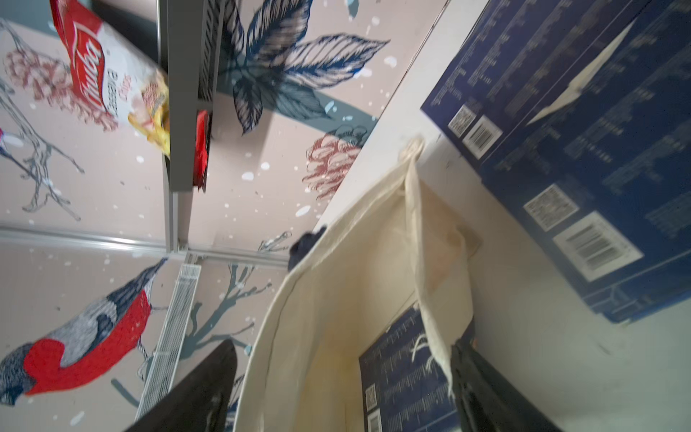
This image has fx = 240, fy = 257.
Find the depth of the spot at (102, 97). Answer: 40.9 cm, roughly.
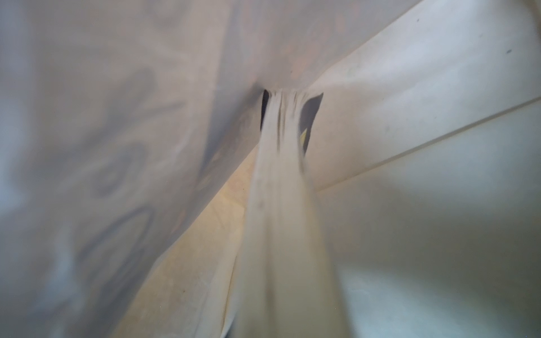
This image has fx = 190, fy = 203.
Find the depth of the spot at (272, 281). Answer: 6.4 cm, roughly.
